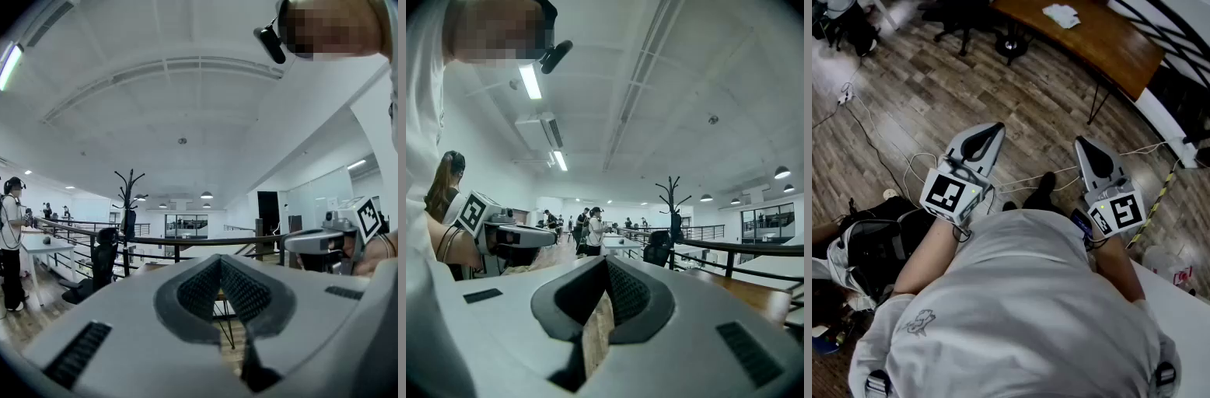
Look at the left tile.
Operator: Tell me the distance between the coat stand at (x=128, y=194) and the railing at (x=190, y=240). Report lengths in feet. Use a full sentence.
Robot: In the real scene, the coat stand at (x=128, y=194) and the railing at (x=190, y=240) are separated by 2.8 ft, point to point.
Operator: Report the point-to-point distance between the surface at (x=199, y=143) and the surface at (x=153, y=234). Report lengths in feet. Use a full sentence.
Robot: Measured point to point, the surface at (x=199, y=143) and the surface at (x=153, y=234) are 19.6 ft apart.
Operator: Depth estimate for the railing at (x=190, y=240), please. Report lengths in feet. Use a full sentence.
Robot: The z-distance from the camera to the railing at (x=190, y=240) is 4.6 ft.
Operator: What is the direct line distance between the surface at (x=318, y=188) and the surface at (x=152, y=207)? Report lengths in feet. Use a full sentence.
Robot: A straight line from the surface at (x=318, y=188) to the surface at (x=152, y=207) would be 25.7 ft long.
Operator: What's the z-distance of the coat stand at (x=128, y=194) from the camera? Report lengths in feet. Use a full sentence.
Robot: The distance from the camera to the coat stand at (x=128, y=194) is 3.6 ft.
